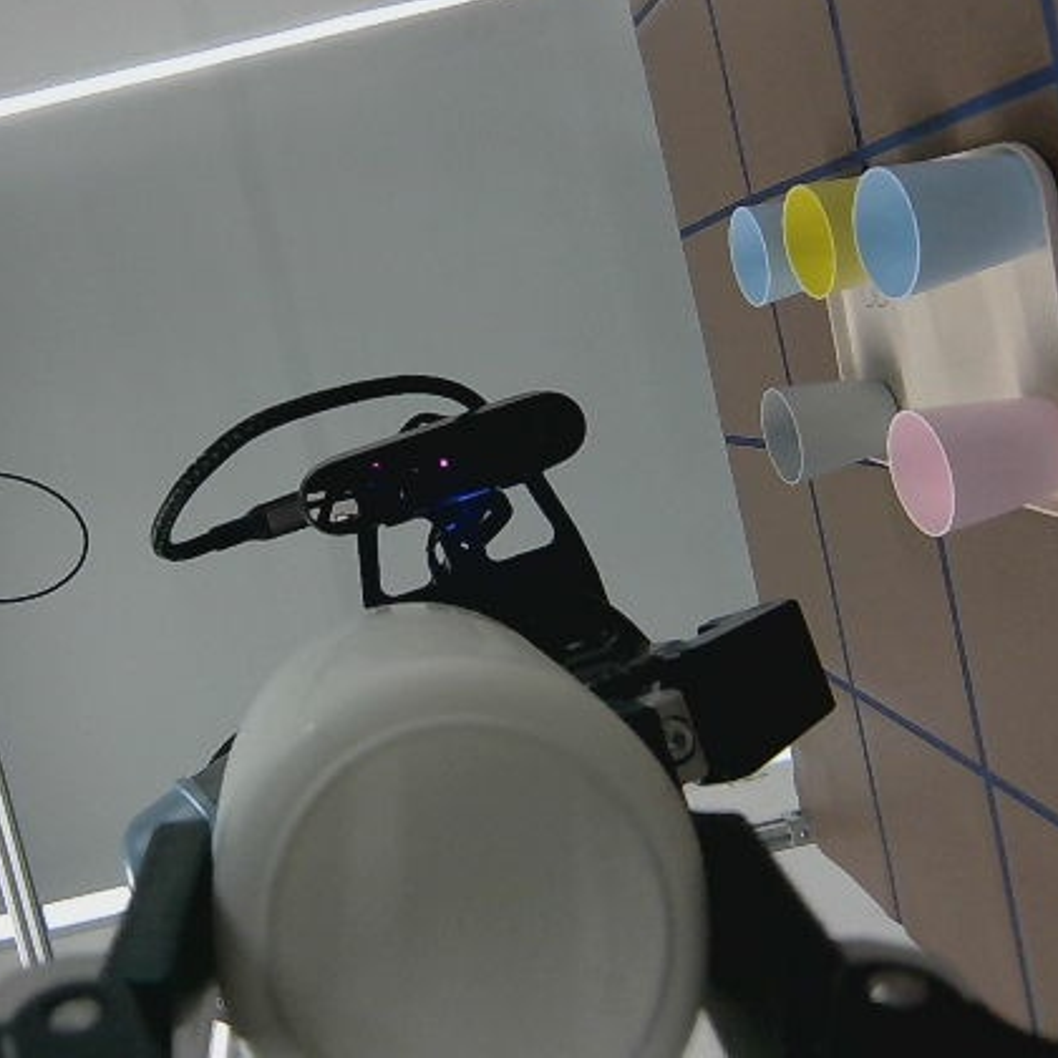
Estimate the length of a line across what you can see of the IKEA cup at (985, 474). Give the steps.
True size ≈ 6.5 cm
Endpoints: (977, 405), (991, 517)
Size in pixels = √((991 − 977)² + (517 − 405)²) = 113 px
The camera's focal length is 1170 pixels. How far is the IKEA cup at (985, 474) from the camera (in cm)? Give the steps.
Depth = focal length × true size ÷ size in pixels = 1170 × 6.5 ÷ 113 = 67.3 cm
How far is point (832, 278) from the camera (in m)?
0.761
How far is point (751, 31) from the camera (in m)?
0.998
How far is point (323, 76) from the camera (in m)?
2.204
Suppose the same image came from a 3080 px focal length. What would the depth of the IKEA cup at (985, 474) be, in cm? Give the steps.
Depth = focal length × true size ÷ size in pixels = 3080 × 6.5 ÷ 113 = 177.2 cm
